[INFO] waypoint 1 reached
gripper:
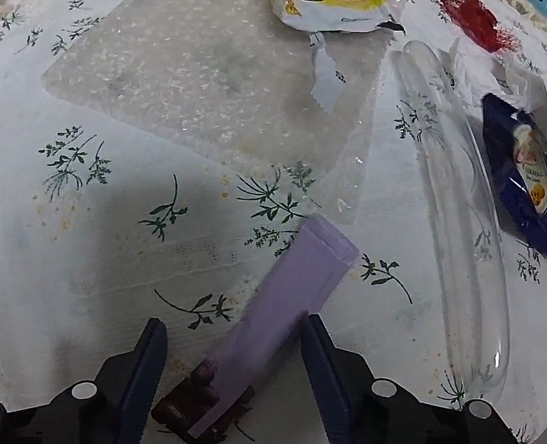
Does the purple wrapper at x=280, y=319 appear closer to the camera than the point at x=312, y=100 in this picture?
Yes.
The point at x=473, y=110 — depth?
19.0 cm.
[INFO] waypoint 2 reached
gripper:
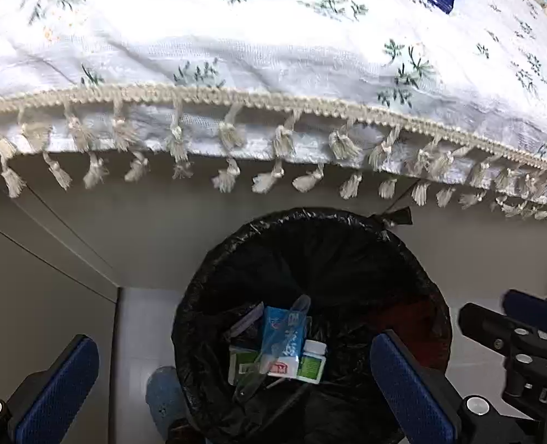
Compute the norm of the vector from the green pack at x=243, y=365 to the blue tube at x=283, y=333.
9.3 cm.
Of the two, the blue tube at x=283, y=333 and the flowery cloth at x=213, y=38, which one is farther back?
The blue tube.
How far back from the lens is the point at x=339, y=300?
46.6 cm.
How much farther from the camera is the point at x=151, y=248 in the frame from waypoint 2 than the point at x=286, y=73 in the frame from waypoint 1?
31.4 cm.
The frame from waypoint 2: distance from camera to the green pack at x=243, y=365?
43.2 cm.
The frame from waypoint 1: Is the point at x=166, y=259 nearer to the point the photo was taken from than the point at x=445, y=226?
Yes.
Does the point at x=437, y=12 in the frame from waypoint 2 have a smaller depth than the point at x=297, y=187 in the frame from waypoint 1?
No.
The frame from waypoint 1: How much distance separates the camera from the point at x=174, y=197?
14.1 cm.
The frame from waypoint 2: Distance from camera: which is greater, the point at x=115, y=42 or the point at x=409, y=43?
The point at x=409, y=43.
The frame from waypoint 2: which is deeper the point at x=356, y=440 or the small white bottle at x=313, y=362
The small white bottle at x=313, y=362.
